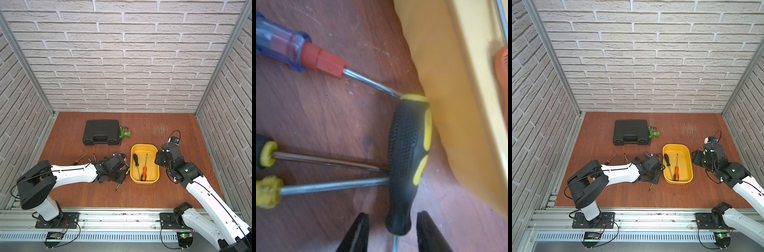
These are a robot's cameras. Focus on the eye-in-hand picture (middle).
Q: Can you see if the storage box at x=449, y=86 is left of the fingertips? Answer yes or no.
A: no
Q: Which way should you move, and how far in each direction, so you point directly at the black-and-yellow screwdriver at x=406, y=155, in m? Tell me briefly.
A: 0.007 meters right and 0.037 meters up to line up with the black-and-yellow screwdriver at x=406, y=155.
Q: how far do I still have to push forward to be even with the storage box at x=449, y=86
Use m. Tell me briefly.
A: The storage box at x=449, y=86 is 0.014 meters ahead.
